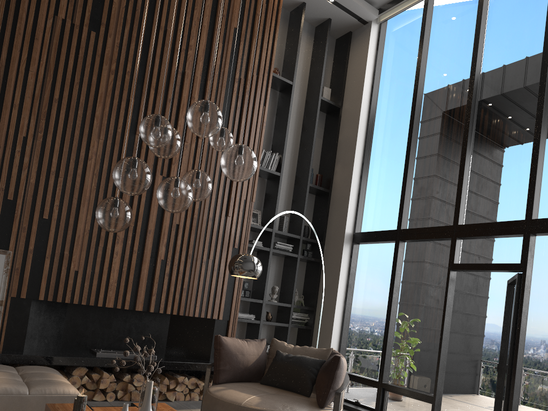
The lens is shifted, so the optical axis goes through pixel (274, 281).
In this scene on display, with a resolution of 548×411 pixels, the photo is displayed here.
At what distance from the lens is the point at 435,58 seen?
634 centimetres

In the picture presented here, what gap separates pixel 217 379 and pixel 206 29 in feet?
14.0

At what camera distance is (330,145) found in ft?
24.3

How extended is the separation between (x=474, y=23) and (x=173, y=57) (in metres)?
3.78

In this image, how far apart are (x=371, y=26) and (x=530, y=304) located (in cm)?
481

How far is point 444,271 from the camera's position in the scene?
5.74 metres

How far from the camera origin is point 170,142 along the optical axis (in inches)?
129

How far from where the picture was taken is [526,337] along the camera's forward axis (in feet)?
15.9

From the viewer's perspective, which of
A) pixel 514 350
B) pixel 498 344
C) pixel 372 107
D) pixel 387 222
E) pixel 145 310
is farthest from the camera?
pixel 498 344

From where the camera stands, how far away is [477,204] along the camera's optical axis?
5.52m

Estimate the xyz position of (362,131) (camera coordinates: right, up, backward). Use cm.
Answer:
(132, 226, -704)

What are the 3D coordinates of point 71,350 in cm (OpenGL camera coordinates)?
(-231, -78, -535)

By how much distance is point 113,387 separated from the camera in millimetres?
5128

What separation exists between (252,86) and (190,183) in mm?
3364

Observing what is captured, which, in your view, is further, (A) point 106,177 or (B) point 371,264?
(B) point 371,264

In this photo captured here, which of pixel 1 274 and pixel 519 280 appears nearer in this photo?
pixel 1 274

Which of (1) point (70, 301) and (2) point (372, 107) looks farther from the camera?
(2) point (372, 107)

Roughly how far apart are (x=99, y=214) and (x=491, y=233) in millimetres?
4156

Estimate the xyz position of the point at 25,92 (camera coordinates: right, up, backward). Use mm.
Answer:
(-2497, 1903, -4705)

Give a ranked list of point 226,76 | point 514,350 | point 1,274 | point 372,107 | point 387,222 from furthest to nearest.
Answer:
1. point 372,107
2. point 387,222
3. point 226,76
4. point 514,350
5. point 1,274

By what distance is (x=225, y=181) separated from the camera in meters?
6.04

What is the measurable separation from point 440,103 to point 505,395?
3.76 m

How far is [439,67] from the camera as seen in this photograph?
247 inches
